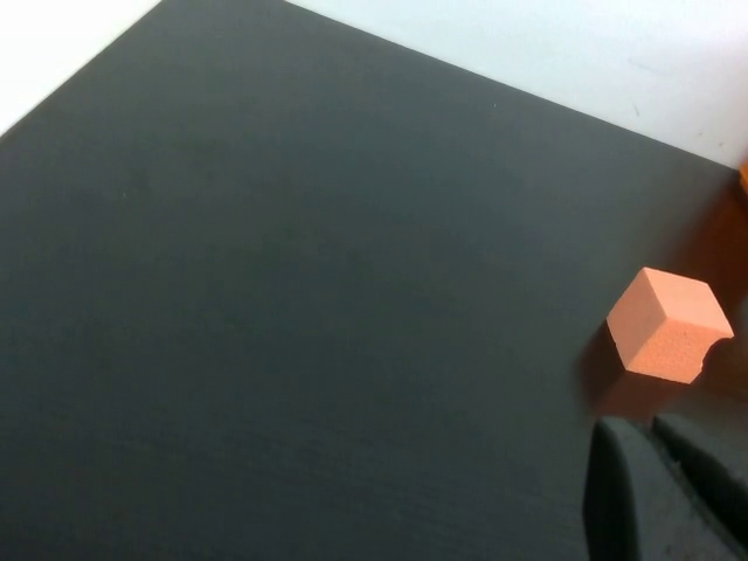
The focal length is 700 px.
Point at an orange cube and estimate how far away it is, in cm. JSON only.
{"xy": [666, 326], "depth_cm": 32.2}
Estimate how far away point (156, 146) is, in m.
0.355
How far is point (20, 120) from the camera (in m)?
0.338
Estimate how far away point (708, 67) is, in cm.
54.5
